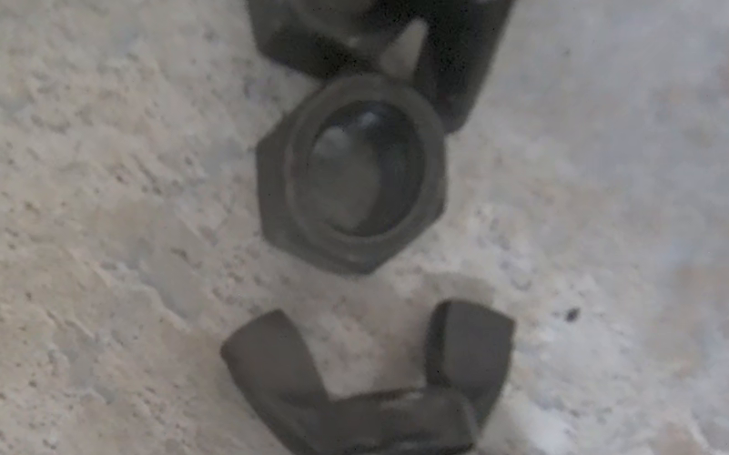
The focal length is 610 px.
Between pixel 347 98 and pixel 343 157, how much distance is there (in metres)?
0.01

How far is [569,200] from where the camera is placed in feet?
0.33

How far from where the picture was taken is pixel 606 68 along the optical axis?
103 mm

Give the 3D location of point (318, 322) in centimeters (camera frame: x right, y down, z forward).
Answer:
(-0.6, 1.2, 8.8)

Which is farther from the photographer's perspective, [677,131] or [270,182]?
[677,131]

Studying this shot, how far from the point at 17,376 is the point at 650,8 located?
3.76 inches

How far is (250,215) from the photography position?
84 millimetres

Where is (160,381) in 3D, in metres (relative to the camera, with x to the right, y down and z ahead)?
(-0.027, 0.019, 0.079)

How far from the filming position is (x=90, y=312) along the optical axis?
7.5 centimetres

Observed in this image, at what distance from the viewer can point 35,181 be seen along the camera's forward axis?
0.07m

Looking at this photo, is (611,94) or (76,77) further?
(611,94)

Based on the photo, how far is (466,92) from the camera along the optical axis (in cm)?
8.6

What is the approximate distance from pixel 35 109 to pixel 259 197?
0.03 metres

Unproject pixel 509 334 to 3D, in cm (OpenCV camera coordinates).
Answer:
(1.8, 1.4, 9.2)

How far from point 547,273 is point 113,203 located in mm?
62

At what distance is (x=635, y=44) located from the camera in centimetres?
10.5

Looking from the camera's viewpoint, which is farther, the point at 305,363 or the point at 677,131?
the point at 677,131

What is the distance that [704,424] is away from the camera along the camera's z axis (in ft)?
0.36

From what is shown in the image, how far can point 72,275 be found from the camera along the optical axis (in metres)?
0.07

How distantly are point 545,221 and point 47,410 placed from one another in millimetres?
74

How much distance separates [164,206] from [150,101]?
0.01 metres
